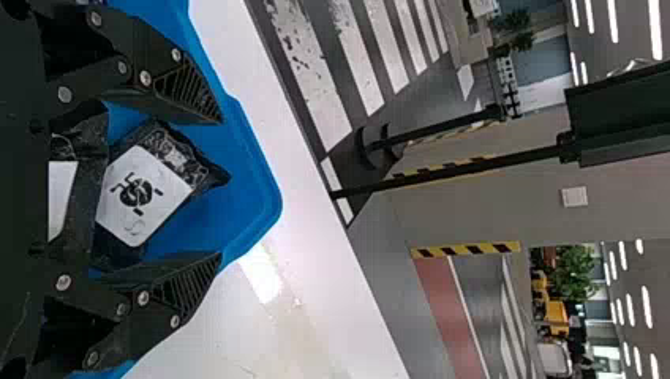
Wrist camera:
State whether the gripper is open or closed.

Open

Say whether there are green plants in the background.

Yes, there are

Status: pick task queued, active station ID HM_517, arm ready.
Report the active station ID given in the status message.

The active station ID is HM_517.

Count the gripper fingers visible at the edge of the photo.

There are two gripper fingers visible.

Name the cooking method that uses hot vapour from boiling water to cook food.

Steaming

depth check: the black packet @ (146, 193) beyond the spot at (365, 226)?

no

